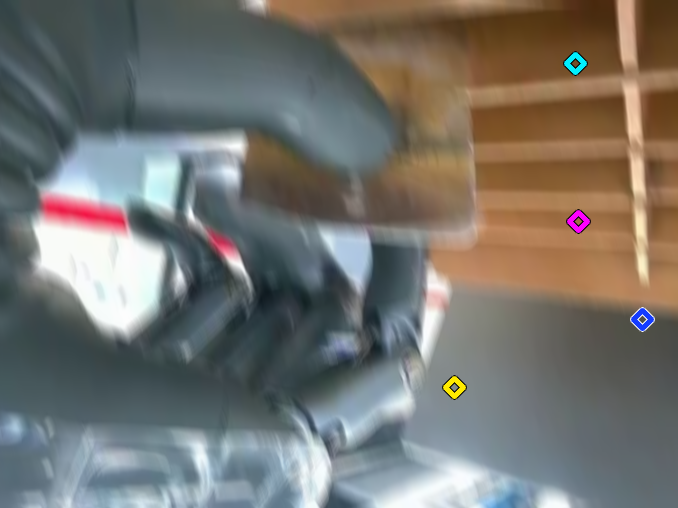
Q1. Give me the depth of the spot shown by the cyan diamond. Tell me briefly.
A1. The depth is 0.129 metres.

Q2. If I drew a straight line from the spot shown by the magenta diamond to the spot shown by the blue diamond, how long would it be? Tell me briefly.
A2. I get 0.095 metres.

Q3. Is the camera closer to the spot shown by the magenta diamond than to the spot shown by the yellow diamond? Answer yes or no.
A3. yes

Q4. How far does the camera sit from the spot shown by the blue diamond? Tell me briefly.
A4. Its depth is about 0.242 metres.

